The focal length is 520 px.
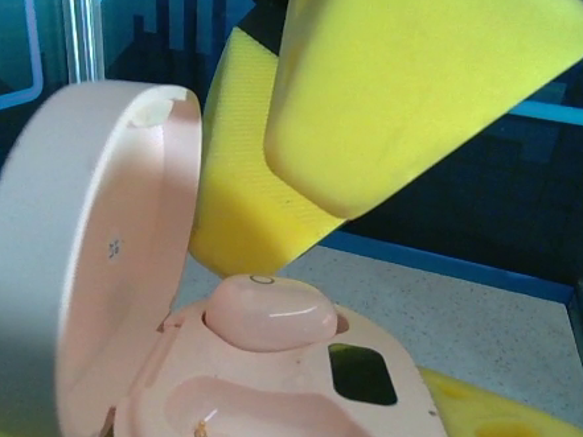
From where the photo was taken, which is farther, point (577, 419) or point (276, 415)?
point (577, 419)

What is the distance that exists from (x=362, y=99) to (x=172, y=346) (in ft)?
0.136

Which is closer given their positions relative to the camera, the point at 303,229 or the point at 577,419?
the point at 303,229

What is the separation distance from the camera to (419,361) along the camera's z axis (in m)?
0.502

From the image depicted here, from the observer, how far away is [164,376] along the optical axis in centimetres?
6.3

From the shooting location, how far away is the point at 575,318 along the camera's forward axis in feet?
1.960

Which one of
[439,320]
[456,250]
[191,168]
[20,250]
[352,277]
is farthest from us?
[456,250]

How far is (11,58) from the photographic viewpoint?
64.2 centimetres

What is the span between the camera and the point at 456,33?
2.26 inches

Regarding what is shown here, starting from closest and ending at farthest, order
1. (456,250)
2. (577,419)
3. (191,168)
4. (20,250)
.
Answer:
(20,250) → (191,168) → (577,419) → (456,250)

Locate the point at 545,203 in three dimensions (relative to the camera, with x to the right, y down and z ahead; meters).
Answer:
(0.311, -0.018, 0.638)

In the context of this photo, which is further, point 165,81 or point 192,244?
point 165,81

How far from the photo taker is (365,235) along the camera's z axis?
2.412ft

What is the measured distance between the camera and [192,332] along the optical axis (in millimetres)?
75

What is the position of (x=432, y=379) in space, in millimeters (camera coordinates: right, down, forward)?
(21, 24, 78)

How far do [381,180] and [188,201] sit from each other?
4.0 centimetres

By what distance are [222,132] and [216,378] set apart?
5.5 cm

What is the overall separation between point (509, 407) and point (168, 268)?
56mm

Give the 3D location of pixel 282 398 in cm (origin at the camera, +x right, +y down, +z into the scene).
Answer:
(-0.1, 2.2, 6.4)

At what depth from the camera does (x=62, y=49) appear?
72.3 centimetres

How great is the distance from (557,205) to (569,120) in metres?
0.105

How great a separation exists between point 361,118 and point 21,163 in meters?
0.037

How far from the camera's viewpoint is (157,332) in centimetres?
7.7
